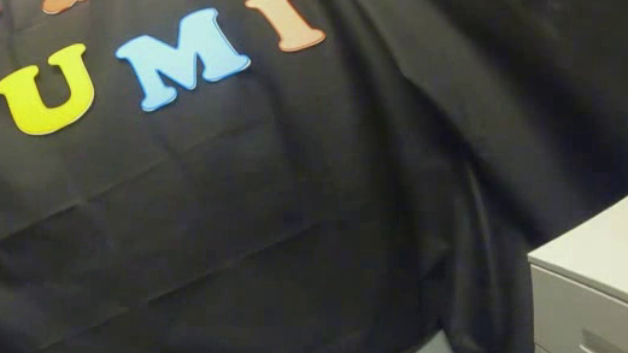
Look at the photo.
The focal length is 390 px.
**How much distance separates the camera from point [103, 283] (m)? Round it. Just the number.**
0.96

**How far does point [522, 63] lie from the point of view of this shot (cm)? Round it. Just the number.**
85

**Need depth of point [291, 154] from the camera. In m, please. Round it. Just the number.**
1.20

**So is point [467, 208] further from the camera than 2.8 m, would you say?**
no

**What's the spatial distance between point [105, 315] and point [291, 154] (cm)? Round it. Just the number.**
78

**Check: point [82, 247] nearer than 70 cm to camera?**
no

